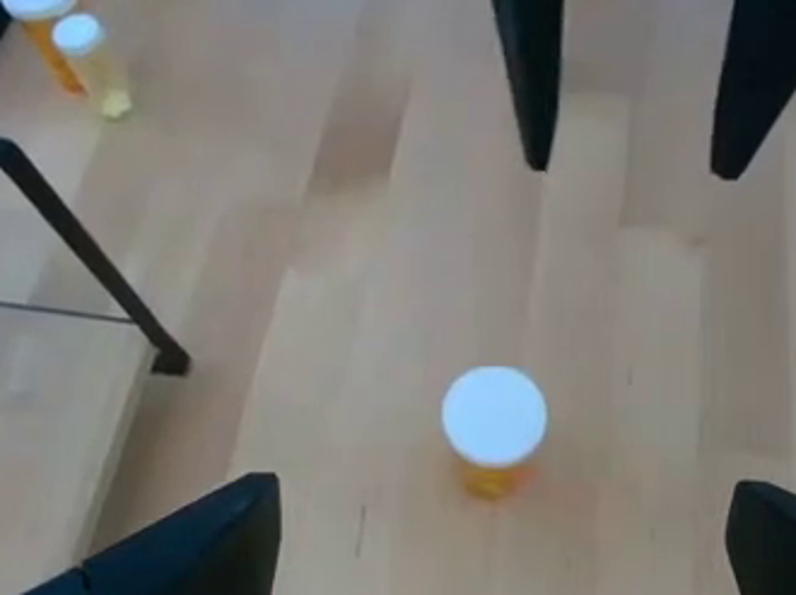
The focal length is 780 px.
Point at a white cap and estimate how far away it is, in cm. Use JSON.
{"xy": [495, 408], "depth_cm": 33.7}
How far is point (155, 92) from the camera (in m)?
0.511
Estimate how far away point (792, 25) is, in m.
0.180
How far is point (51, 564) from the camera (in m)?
0.339
